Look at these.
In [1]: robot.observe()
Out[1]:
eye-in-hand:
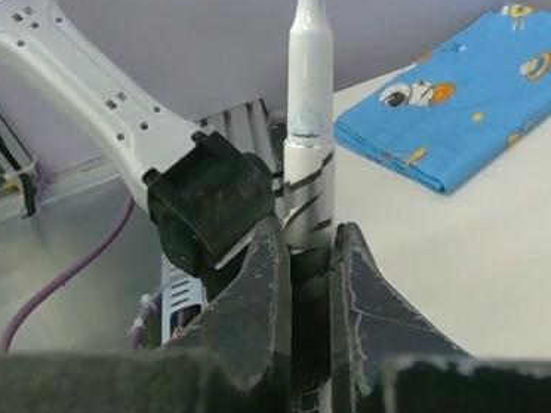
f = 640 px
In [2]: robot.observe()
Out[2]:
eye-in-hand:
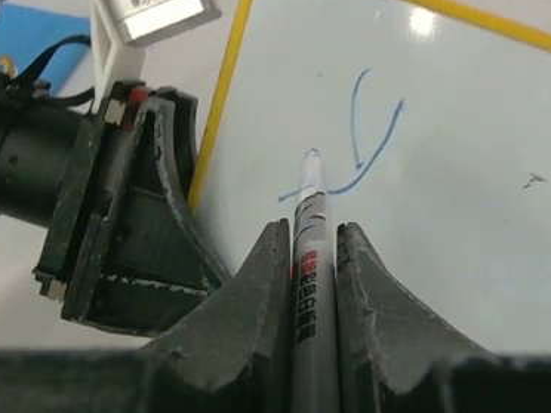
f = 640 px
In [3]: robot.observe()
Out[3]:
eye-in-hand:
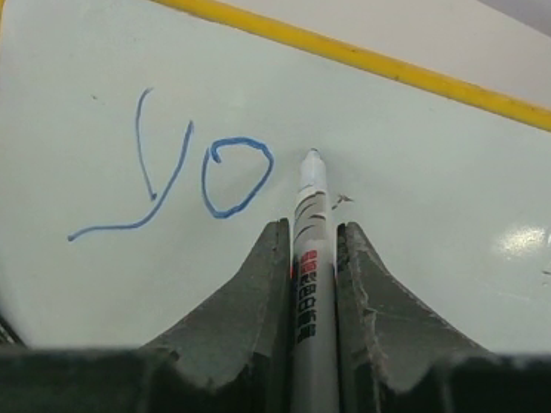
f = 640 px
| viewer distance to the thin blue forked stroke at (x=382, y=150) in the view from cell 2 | 26.2 centimeters. |
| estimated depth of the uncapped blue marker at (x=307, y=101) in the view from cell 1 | 11.5 centimeters. |
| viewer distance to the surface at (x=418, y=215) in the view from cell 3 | 21.8 centimeters. |
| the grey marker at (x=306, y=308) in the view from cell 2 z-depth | 11.4 centimeters. |
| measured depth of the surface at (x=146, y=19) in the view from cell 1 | 72.6 centimeters. |
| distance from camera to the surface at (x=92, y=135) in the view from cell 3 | 23.3 centimeters. |
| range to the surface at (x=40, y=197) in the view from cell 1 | 78.8 centimeters. |
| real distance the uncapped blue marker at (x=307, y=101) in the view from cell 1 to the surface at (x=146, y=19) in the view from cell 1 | 65.9 centimeters. |
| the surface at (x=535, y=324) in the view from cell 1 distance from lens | 44.1 centimeters. |
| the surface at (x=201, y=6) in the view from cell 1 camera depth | 72.4 centimeters. |
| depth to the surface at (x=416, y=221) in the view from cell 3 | 21.9 centimeters. |
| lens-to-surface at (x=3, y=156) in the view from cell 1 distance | 76.5 centimeters. |
